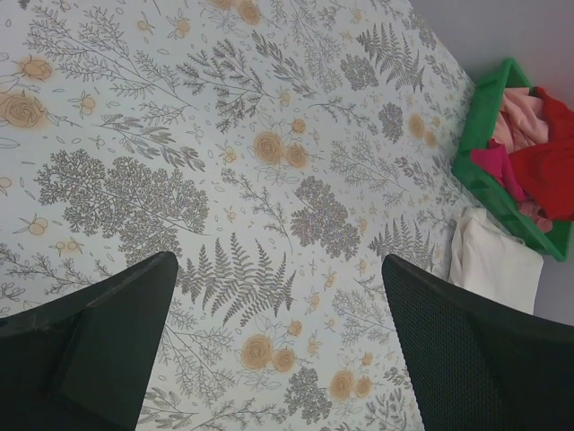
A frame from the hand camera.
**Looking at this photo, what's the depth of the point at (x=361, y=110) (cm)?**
I'd say 50.3 cm.

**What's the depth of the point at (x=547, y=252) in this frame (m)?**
Estimated at 0.722 m.

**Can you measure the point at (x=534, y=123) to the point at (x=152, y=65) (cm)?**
Best guess: 62.3 cm.

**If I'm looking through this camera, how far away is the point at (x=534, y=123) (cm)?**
Around 60.4 cm.

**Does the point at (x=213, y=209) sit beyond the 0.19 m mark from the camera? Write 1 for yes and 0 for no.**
1

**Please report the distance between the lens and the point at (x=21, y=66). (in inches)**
It's 11.5 in away.

